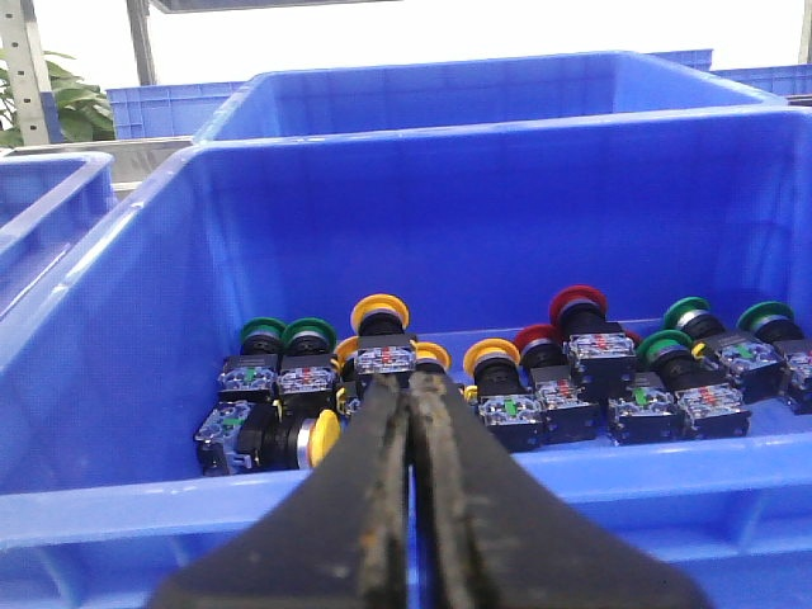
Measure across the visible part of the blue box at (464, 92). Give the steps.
Physical size ≈ 42.7 cm
Edges: (221, 108), (713, 76)
Size in the image = √((713 − 221)² + (108 − 76)²) = 493 px
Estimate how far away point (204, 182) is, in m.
0.405
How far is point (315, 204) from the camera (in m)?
0.429
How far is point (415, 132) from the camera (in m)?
0.416
